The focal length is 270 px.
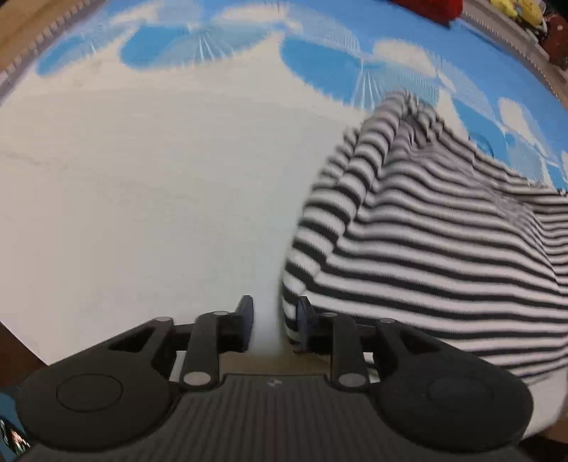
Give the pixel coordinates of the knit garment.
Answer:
(437,248)

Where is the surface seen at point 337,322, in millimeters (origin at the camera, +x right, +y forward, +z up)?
(23, 96, -32)

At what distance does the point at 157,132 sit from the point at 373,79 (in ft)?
1.009

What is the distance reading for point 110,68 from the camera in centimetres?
31.2

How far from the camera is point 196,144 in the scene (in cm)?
26.5

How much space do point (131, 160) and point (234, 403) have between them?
0.927 ft

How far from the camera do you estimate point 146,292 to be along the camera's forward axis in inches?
8.43

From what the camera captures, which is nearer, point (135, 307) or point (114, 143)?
point (135, 307)

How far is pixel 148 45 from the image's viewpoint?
1.089ft

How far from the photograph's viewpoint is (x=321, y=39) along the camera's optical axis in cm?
35.3

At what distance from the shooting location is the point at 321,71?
31.8 cm

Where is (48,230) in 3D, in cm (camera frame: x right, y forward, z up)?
(-26.3, 22.3, 0.8)

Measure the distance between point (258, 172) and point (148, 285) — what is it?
15.0 cm

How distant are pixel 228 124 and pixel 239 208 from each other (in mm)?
107

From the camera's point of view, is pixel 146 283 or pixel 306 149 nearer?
pixel 146 283

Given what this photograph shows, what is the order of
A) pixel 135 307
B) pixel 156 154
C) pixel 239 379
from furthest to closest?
1. pixel 156 154
2. pixel 135 307
3. pixel 239 379

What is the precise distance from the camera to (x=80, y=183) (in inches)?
9.60

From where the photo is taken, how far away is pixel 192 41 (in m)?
0.334
